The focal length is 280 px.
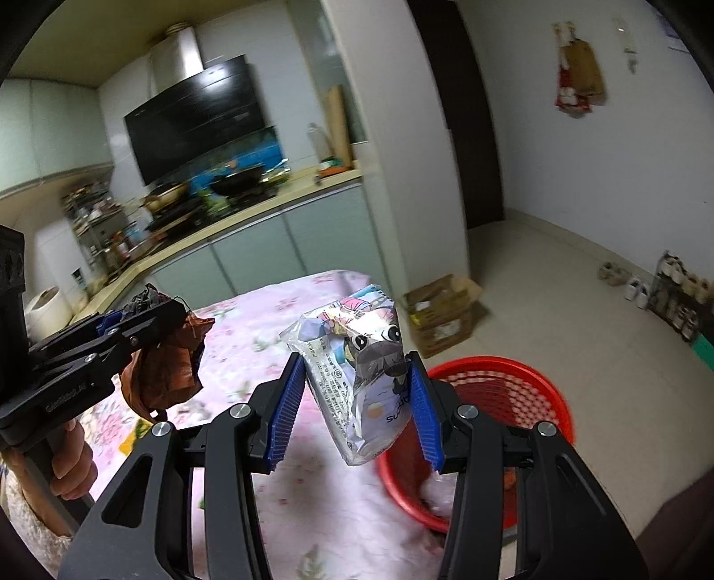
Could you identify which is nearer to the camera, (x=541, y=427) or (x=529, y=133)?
(x=541, y=427)

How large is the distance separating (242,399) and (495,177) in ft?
7.84

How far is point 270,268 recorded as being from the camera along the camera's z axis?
1.25 meters

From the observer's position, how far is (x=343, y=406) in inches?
4.08

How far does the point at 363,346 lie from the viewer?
0.336 ft

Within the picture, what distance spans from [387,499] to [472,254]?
1835 millimetres

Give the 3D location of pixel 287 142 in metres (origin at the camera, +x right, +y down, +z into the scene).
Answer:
(-0.410, -0.922, 1.469)

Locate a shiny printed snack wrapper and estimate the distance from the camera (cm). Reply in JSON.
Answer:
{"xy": [362, 379], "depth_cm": 10.1}

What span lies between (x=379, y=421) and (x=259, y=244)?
3.930 feet

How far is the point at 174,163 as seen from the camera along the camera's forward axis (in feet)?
4.04

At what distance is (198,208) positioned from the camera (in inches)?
52.35

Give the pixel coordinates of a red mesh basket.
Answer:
[531,388]

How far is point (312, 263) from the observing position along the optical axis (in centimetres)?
129.6

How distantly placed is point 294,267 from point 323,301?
2.783 ft

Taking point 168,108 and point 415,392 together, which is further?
point 168,108

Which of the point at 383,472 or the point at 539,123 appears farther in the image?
the point at 539,123

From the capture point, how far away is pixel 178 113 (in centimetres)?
108.9

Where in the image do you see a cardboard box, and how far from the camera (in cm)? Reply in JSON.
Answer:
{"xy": [446, 312], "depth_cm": 108.3}

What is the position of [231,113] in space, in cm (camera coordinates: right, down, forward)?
(-69.9, -101.6, 120.0)

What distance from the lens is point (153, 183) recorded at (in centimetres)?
129.5
